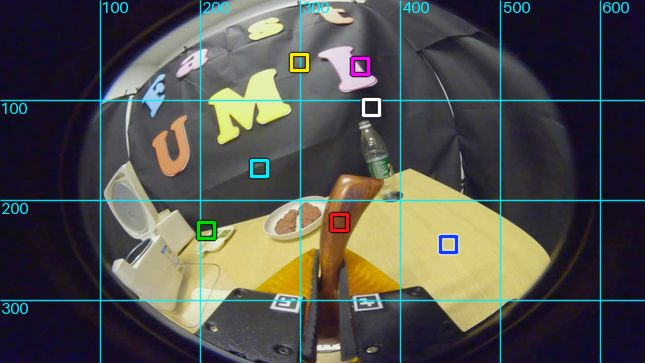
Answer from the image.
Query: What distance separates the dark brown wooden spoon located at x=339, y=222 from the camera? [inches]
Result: The camera is 3.5in from the dark brown wooden spoon located at x=339, y=222.
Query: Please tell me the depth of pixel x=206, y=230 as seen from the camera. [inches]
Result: Around 25.6in.
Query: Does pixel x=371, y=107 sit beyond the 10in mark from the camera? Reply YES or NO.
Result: YES
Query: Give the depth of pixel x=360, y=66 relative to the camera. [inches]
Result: I'd say 20.3in.
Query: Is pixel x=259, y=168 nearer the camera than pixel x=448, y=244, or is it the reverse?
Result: Pixel x=448, y=244 is nearer the lens.
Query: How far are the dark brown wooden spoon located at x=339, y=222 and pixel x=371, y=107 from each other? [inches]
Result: I'd say 25.0in.
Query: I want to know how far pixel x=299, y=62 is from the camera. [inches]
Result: 21.1in from the camera.
